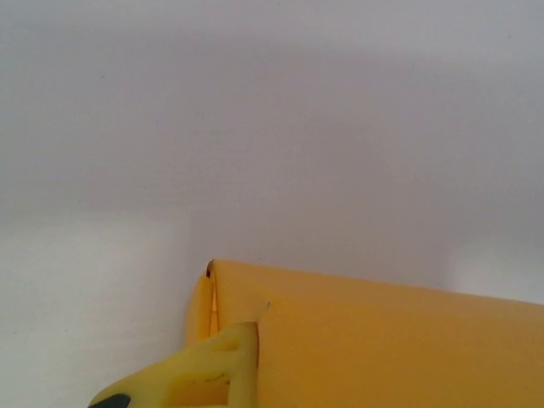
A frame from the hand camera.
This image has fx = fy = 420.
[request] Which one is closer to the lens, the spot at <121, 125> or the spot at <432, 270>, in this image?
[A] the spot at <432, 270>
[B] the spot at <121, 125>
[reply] B
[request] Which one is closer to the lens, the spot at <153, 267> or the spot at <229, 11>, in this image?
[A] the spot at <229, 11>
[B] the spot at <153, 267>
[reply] B
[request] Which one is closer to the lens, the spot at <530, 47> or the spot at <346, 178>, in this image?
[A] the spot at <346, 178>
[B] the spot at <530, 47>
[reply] A
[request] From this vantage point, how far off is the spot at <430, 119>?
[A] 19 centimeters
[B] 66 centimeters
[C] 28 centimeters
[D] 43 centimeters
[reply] C
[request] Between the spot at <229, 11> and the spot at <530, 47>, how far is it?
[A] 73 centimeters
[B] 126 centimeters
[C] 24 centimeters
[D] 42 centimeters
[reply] C
